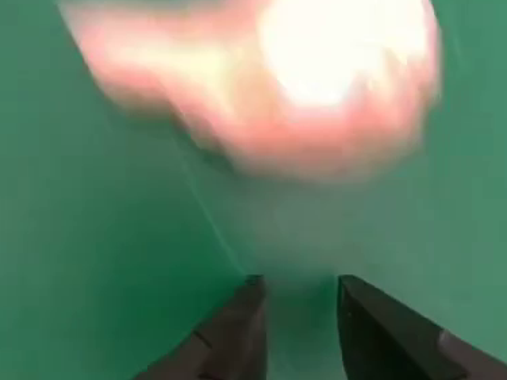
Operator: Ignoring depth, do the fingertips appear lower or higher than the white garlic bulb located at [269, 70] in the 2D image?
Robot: lower
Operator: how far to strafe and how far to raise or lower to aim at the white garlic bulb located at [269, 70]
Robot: left 0.7 centimeters, then up 5.3 centimeters
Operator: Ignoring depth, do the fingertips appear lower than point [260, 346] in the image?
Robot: no
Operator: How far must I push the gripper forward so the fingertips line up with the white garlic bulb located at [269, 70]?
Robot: about 2.5 centimeters
